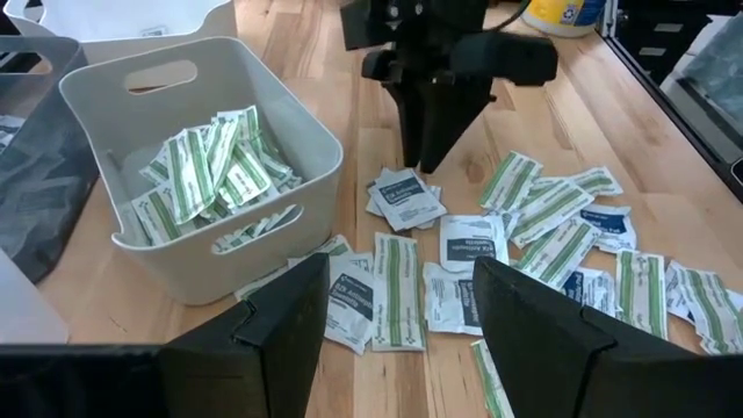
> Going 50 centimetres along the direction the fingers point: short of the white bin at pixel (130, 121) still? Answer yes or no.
no
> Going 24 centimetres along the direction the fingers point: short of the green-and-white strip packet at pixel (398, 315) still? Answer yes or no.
no
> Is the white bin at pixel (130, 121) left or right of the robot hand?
My answer: left.
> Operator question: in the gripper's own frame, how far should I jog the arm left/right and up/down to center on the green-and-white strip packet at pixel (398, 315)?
Move 0.6 centimetres right and 9.5 centimetres down.
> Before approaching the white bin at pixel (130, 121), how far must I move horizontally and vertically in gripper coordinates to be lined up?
You'd move 21.9 centimetres left and 2.1 centimetres up.
